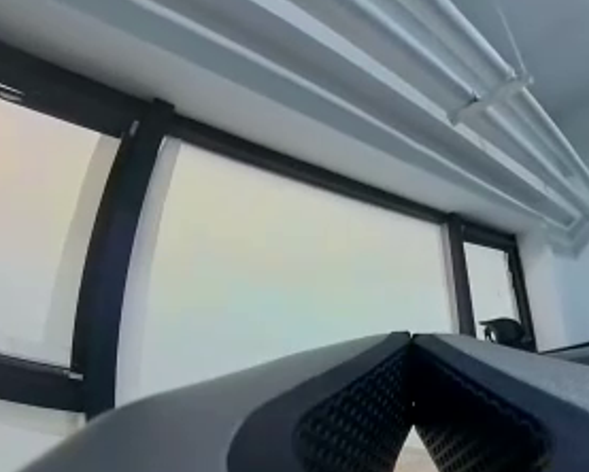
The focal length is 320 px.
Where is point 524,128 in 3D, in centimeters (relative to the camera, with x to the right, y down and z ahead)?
(117.8, -54.9, 131.8)

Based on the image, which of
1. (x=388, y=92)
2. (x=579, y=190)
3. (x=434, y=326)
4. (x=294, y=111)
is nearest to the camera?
(x=294, y=111)

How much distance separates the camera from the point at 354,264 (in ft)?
4.78

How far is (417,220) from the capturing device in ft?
5.76

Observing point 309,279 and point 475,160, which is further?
point 475,160

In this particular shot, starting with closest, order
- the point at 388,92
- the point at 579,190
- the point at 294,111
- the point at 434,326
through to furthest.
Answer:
the point at 294,111, the point at 388,92, the point at 434,326, the point at 579,190

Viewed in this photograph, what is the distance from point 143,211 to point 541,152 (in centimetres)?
199.2

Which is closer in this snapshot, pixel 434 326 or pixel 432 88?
pixel 432 88

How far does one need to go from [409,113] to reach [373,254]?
0.69m

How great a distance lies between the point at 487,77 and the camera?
0.97m

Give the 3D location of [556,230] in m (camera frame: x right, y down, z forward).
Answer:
(2.347, 0.041, 2.302)

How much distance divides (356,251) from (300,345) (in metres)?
0.49

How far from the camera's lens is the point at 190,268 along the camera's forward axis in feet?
3.71

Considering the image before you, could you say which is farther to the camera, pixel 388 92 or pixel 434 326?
pixel 434 326

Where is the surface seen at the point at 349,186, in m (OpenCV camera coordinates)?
(0.253, -0.234, 1.500)

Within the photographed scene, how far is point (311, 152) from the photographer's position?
1304mm

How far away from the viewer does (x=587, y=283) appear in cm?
224.3

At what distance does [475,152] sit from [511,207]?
568mm

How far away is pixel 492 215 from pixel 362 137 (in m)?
1.25

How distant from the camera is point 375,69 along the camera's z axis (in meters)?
1.11

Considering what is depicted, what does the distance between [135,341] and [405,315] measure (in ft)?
3.73

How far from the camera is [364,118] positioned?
124.5 cm

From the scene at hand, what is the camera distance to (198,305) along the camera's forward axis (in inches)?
43.84
